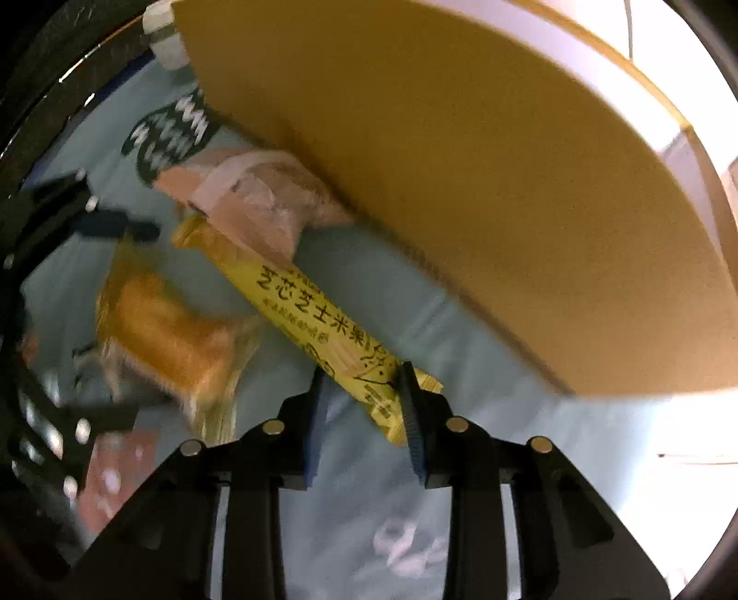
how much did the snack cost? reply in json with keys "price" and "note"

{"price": null, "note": "can't tell the price from the photo"}

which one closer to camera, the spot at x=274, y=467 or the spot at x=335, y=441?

the spot at x=274, y=467

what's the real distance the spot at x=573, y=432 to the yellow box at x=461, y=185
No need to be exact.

143 millimetres

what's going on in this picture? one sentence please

a black two-fingered gripper is reaching around a yellow-wrapped snack on a grey-blue surface, with other wrapped items and a big tan box-like object nearby.

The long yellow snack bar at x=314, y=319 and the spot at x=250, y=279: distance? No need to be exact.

27 millimetres

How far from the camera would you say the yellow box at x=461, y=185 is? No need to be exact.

72 millimetres

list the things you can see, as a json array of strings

["black gripper fingers", "long yellow wrapped snack with dark chinese writing", "pinkish-tan wrapped item", "clear wrapper with something golden-orange inside", "large tan box-like object", "grey-blue surface with printed marks"]

